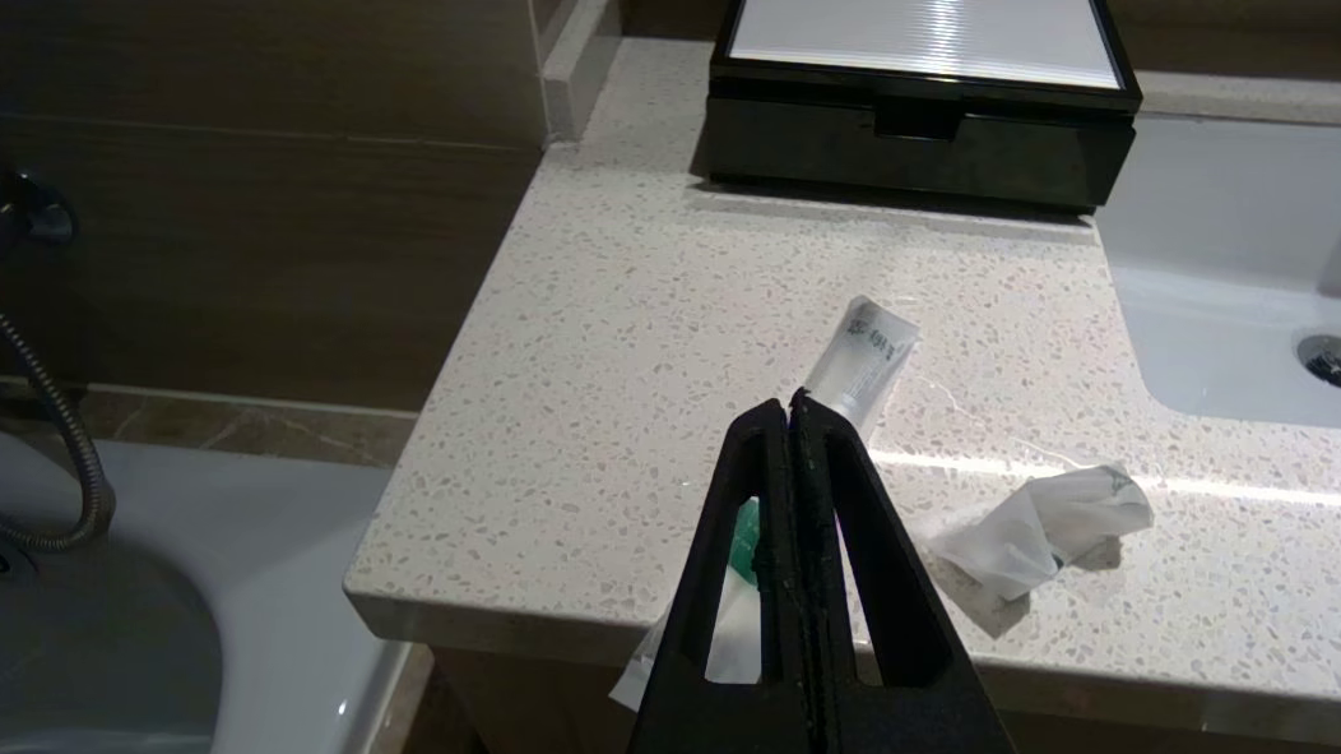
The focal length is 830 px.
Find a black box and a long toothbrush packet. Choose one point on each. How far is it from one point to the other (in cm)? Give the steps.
Black box: pixel (924, 88), depth ≈ 40.6 cm
Long toothbrush packet: pixel (859, 357), depth ≈ 35.3 cm
Difference across the image ≈ 14.5 cm
Depth difference = 40.6 - 35.3 = 5.3 cm
Distance = √(difference across the image² + depth difference²) = √(14.5² + 5.3²) = 15.4 cm
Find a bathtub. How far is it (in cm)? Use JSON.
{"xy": [56, 716], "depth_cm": 87.7}
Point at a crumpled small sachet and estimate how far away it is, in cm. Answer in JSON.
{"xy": [1038, 535], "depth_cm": 28.5}
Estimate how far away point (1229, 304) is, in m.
0.621
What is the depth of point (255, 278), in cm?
60.0
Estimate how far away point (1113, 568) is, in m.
0.302
